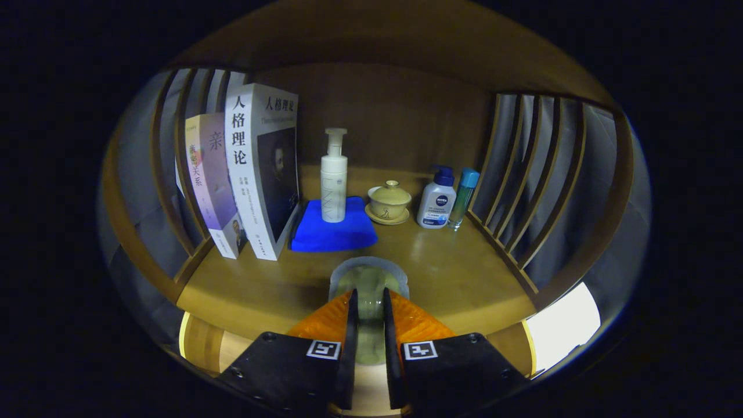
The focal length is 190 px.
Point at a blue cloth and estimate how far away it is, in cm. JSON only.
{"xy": [321, 237], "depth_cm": 28.2}
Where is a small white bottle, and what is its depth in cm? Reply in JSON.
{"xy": [439, 195], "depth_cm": 32.5}
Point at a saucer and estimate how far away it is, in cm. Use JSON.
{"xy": [403, 216], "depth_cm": 37.1}
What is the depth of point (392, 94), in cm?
29.2
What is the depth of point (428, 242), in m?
0.333
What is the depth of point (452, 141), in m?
0.358
